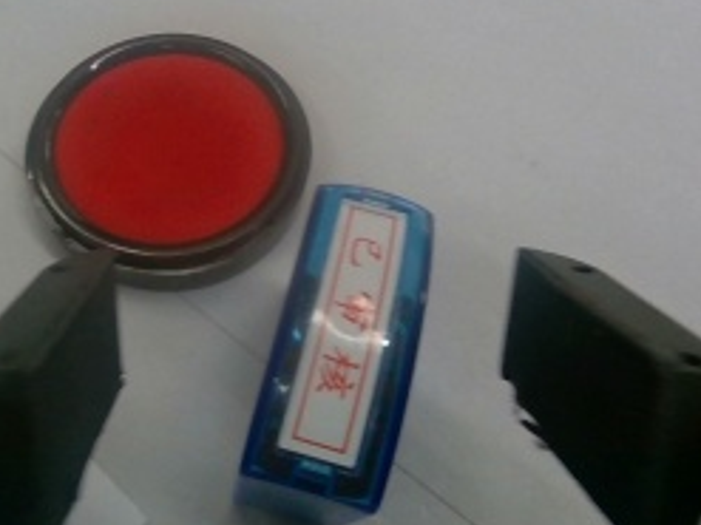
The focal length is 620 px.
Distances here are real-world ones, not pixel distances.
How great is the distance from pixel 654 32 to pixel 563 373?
153 mm

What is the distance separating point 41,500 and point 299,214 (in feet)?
0.34

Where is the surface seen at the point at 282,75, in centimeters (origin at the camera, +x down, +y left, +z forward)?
(-5.3, 2.0, 17.3)

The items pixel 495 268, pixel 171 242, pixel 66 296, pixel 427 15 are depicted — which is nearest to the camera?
pixel 66 296

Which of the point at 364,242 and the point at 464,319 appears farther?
the point at 464,319

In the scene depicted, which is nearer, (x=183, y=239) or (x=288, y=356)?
(x=288, y=356)

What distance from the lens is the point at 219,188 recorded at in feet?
0.47

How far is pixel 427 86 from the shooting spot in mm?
179

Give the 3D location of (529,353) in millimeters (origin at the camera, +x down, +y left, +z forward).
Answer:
(13, -26, 95)

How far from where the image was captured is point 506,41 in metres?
0.19

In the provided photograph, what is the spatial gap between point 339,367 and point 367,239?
0.02 meters

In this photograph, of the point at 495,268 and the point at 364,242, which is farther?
the point at 495,268

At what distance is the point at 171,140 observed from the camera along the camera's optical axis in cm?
14.6

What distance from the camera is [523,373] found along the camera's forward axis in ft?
0.32

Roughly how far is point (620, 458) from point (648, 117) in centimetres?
13.5

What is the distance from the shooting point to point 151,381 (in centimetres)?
13.4

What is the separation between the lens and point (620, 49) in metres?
0.20

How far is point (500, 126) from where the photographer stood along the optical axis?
177mm

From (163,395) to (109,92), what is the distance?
77 millimetres

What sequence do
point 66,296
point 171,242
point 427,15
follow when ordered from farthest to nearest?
point 427,15 > point 171,242 > point 66,296

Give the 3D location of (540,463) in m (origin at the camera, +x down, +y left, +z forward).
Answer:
(0.043, -0.040, 0.141)

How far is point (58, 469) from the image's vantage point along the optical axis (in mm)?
67

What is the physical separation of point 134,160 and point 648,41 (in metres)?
0.16
